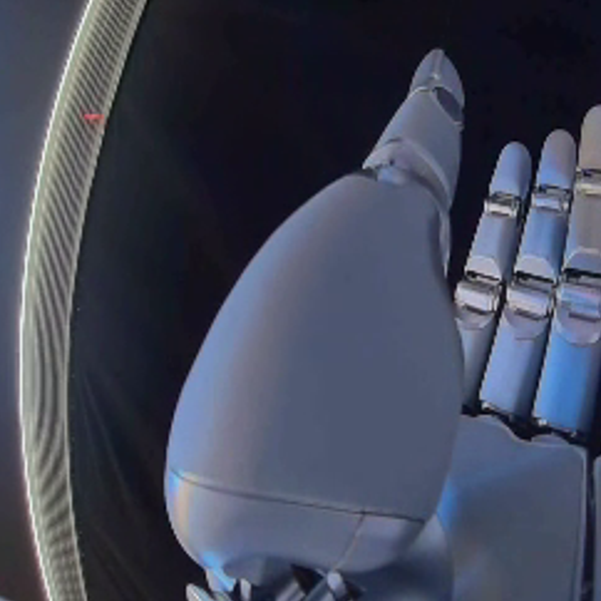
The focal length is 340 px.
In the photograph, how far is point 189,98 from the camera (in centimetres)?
92.5

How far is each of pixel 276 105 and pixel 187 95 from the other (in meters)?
0.374

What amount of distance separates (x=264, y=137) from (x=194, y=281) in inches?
12.88

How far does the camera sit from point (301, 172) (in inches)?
26.80

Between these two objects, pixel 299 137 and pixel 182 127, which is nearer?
pixel 299 137

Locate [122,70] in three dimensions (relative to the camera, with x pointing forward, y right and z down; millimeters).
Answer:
(1233, -795, -697)

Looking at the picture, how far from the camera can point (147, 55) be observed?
1120mm

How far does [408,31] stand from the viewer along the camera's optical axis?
0.554m

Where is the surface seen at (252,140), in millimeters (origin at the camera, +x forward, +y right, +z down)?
(766, -123, -290)

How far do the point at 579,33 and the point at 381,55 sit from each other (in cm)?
39.2

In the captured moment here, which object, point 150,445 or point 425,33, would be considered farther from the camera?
point 150,445

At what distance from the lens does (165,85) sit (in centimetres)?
101.4

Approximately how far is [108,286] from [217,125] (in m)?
0.611

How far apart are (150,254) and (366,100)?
705mm

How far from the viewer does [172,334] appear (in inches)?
35.33

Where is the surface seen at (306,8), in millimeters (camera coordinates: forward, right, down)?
(704, -18, -554)

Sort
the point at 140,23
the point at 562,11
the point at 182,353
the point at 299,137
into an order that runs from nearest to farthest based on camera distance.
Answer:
the point at 562,11 < the point at 299,137 < the point at 182,353 < the point at 140,23

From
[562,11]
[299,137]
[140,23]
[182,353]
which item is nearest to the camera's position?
[562,11]

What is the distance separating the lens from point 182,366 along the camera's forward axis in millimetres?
868

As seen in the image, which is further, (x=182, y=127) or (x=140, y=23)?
(x=140, y=23)

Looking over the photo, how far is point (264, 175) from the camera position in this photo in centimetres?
73.7

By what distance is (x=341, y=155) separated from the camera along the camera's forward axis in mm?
629

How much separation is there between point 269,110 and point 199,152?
0.238m
